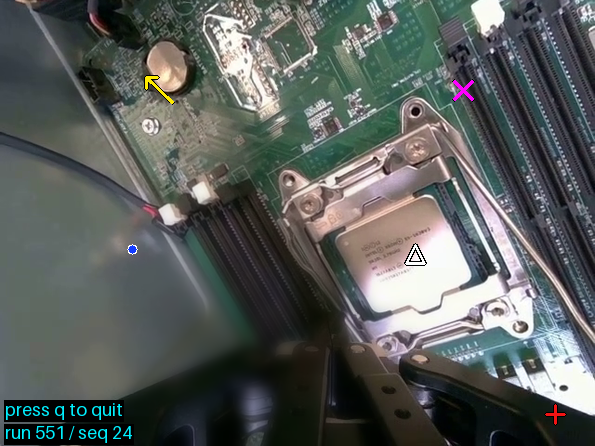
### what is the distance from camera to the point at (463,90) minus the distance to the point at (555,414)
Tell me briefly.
The front-to-back separation from the point at (555,414) back to the point at (463,90) is 5.1 cm.

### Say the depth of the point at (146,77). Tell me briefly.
Looking through the camera, the point at (146,77) is about 15.8 cm away.

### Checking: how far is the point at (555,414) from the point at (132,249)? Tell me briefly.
The distance of the point at (555,414) from the point at (132,249) is about 15.1 cm.

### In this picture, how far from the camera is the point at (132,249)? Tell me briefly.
The point at (132,249) has a depth from the camera of 15.6 cm.

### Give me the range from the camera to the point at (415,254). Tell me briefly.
The point at (415,254) has a depth from the camera of 14.3 cm.

